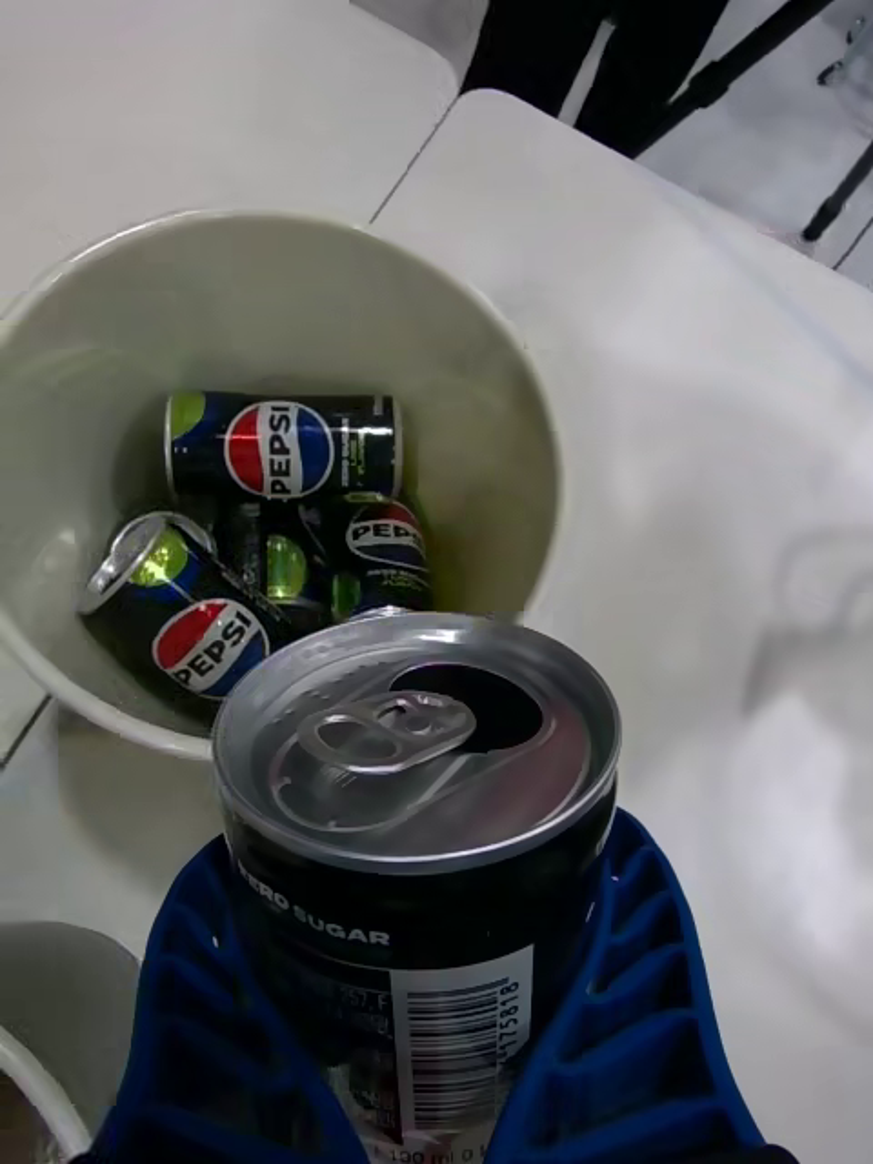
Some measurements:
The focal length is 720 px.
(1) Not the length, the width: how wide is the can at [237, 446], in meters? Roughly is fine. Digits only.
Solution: 0.05
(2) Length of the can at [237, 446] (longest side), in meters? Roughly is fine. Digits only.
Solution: 0.10
